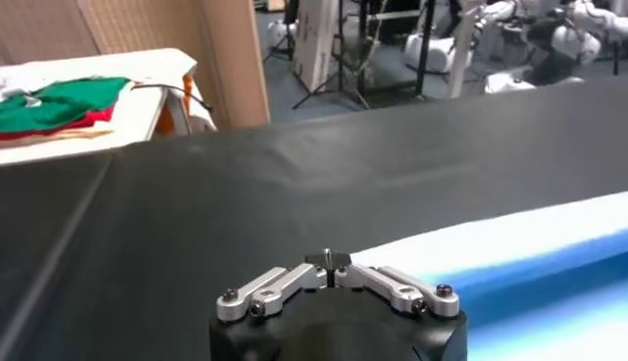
- Which is further into the scene, the spot at pixel x=274, y=78 or the spot at pixel x=15, y=231?
= spot at pixel x=274, y=78
- Distance from the spot at pixel x=498, y=180 to the spot at pixel x=274, y=78 (centimetres)?
= 280.6
- At what distance from the camera does the spot at pixel x=498, y=180 appear (centimetres)?
= 39.3
- Depth of the spot at pixel x=214, y=306 from the viewer (centimetres)?
= 28.0
- Is the spot at pixel x=303, y=32 or the spot at pixel x=72, y=321 the nearer one?
= spot at pixel x=72, y=321
- So how far away from us is the spot at pixel x=612, y=149 in this picture (centimetres)?
= 43.2
